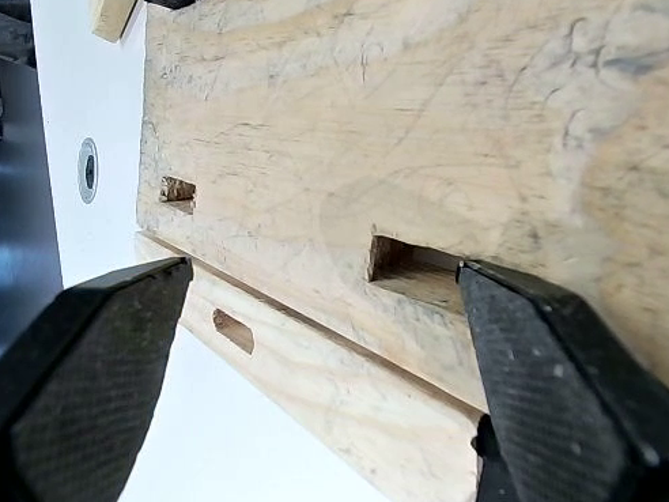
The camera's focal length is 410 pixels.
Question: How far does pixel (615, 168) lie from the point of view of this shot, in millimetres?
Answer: About 77 mm.

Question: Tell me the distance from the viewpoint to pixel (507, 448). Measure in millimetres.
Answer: Estimated at 73 mm.

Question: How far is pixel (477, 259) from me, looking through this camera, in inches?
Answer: Somewhere near 3.7 in.

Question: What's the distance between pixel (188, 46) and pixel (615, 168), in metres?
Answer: Best guess: 0.177 m.

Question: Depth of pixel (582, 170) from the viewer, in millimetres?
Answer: 80 mm or so.

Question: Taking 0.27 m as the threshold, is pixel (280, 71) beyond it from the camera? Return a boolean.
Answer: false

